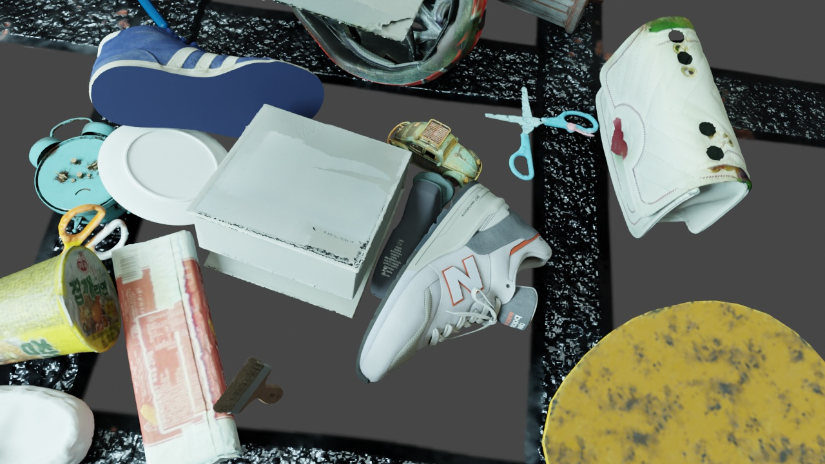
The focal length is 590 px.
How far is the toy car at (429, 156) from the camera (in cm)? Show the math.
Edge pixels: (396, 125), (479, 175)
Real size parallel to the image plane ~ 10.7 cm
Size in pixels = sqrt((479 - 396)**2 + (175 - 125)**2) = 97 px
Distance from the camera = focal length * real size / size in pixels = 590 * 10.7 / 97 = 65.1 cm
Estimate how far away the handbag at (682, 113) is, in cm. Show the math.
Edge pixels: (631, 33), (704, 230)
Real size parallel to the image plane ~ 22.4 cm
Size in pixels = sqrt((704 - 631)**2 + (230 - 33)**2) = 210 px
Distance from the camera = focal length * real size / size in pixels = 590 * 22.4 / 210 = 62.9 cm
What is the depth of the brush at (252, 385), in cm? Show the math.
Edge pixels: (259, 360), (220, 413)
Real size parallel to the image plane ~ 5.5 cm
Size in pixels = sqrt((259 - 220)**2 + (413 - 360)**2) = 66 px
Distance from the camera = focal length * real size / size in pixels = 590 * 5.5 / 66 = 49.2 cm
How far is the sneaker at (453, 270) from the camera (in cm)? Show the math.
Edge pixels: (497, 196), (368, 382)
Real size parallel to the image plane ~ 21.6 cm
Size in pixels = sqrt((497 - 368)**2 + (382 - 196)**2) = 226 px
Distance from the camera = focal length * real size / size in pixels = 590 * 21.6 / 226 = 56.4 cm
